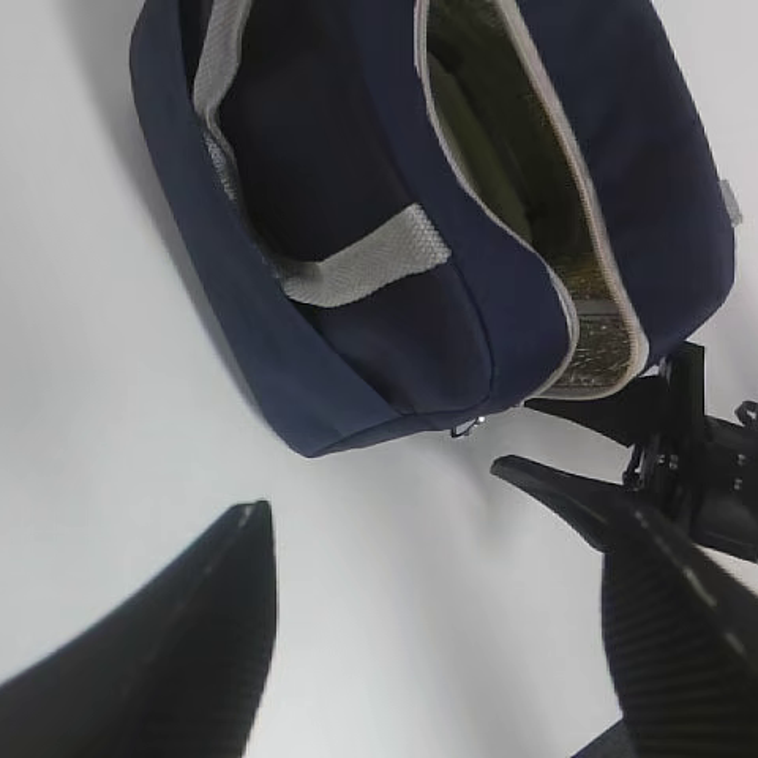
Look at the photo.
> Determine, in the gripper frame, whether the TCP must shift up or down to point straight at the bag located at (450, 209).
up
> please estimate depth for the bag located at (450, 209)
25.0 centimetres
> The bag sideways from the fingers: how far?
0.8 centimetres to the right
